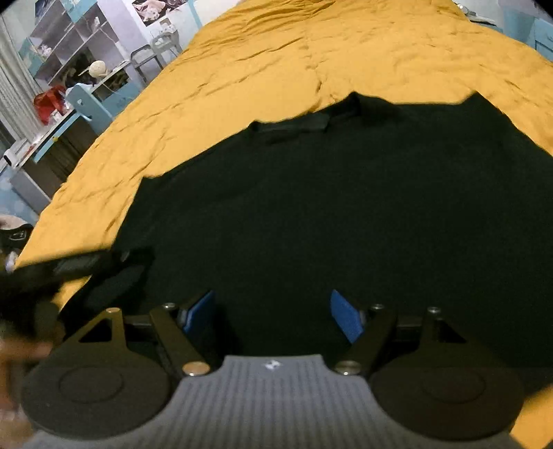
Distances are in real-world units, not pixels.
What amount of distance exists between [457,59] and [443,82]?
0.159 meters

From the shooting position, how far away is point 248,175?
29.9 centimetres

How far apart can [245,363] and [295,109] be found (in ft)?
1.327

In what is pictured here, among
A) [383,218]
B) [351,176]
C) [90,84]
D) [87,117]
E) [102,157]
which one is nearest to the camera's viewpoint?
[383,218]

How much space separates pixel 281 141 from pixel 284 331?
260 millimetres

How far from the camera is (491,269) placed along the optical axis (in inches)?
5.01

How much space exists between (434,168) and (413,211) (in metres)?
0.059

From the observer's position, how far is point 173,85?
0.867m

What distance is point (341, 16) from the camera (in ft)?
2.965

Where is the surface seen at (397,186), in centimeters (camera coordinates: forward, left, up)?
(20.7, -10.7, 4.0)

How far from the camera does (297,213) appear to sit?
0.230 metres

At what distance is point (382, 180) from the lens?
218 millimetres

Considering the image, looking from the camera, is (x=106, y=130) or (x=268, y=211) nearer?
(x=268, y=211)

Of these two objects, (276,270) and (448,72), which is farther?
(448,72)

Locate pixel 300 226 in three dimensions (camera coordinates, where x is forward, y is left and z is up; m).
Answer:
(0.219, -0.021, 0.005)

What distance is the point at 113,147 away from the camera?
628 mm

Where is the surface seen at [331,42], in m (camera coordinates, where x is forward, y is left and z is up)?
(0.621, -0.169, 0.575)

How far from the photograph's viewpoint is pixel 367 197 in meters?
0.213

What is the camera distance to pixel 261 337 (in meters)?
0.142

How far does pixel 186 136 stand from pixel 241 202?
0.309m

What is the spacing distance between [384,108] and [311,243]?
0.217 metres

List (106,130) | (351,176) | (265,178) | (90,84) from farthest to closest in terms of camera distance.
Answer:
(90,84) → (106,130) → (265,178) → (351,176)
